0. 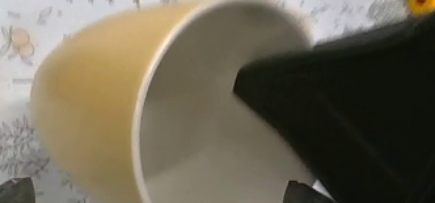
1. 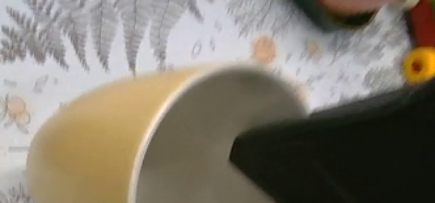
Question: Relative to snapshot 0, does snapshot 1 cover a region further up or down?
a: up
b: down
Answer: a

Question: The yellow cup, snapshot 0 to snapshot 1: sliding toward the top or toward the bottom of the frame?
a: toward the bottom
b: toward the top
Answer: a

